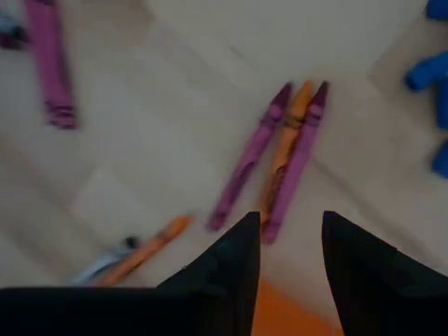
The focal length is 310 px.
1. Tell me the horizontal and vertical moves to align the end effector with the purple crayon at [275, 112].
0.4 centimeters left, 2.8 centimeters up.
2. Tell me the horizontal and vertical moves to align the end effector with the magenta crayon at [51, 75].
13.2 centimeters left, 4.6 centimeters up.
3. Tell me the horizontal and vertical moves to align the end effector with the orange crayon at [294, 118].
0.5 centimeters right, 2.6 centimeters up.
4. What's the camera's distance to the magenta crayon at [51, 75]?
17.2 centimeters.
